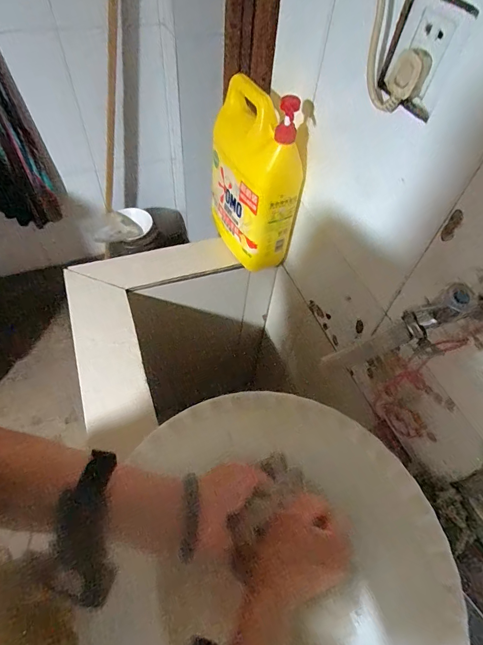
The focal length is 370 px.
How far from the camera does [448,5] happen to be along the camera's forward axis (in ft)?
1.194

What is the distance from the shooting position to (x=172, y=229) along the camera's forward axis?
1775 mm

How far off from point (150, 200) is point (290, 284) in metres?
1.089

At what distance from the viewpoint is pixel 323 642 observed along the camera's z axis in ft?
1.407

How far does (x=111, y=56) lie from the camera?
119.3 cm

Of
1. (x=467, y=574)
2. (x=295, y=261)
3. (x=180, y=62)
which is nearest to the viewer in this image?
(x=467, y=574)

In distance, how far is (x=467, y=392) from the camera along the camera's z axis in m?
0.448

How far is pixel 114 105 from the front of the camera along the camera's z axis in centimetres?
133.9

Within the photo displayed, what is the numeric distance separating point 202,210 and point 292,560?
1666 millimetres

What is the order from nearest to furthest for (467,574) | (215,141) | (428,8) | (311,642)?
(428,8) < (311,642) < (467,574) < (215,141)

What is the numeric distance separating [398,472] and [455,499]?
14.7 cm

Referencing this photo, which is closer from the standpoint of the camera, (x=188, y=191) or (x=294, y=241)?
(x=294, y=241)

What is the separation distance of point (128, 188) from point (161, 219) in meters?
0.198

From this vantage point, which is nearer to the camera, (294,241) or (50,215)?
(294,241)

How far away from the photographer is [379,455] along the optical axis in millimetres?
450

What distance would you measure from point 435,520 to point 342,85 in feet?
1.931

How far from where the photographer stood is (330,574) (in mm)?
453

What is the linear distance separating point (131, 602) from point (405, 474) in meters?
0.361

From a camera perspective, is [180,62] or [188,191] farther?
[188,191]

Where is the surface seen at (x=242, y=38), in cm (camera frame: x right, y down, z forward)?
(0.4, -98.9, 128.8)

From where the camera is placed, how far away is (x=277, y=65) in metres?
0.665

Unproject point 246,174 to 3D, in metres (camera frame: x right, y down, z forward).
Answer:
(0.008, -0.264, 0.658)

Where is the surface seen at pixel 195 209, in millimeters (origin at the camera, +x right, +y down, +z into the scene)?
(-230, -563, 1840)
